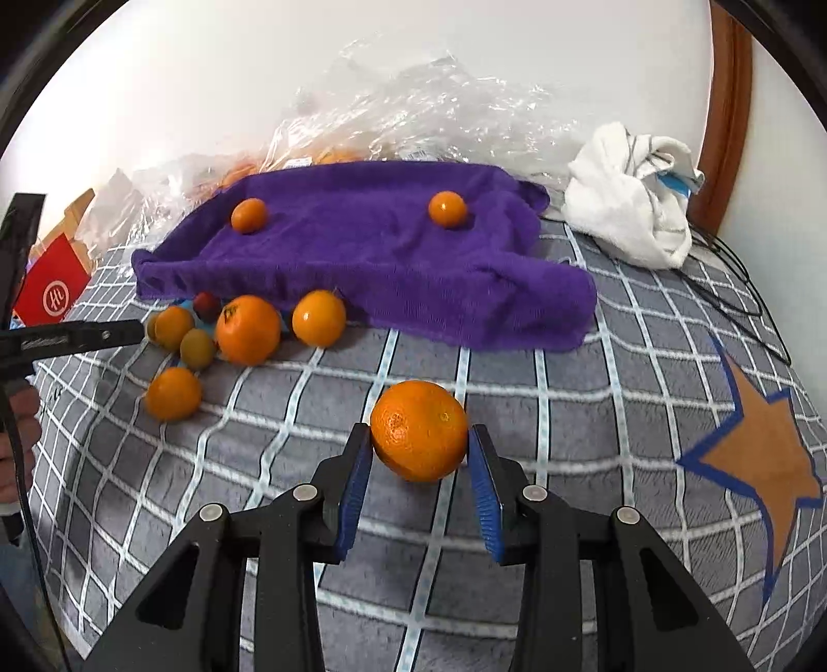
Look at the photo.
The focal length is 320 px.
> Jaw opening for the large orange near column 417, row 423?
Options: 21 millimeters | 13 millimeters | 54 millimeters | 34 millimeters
34 millimeters
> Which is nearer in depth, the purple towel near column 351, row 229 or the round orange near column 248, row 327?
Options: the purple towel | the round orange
the round orange
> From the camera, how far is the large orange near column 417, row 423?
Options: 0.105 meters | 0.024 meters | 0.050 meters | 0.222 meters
0.105 meters
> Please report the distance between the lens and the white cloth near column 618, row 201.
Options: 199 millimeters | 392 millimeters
199 millimeters
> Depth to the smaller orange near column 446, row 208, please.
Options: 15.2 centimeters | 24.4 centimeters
24.4 centimeters
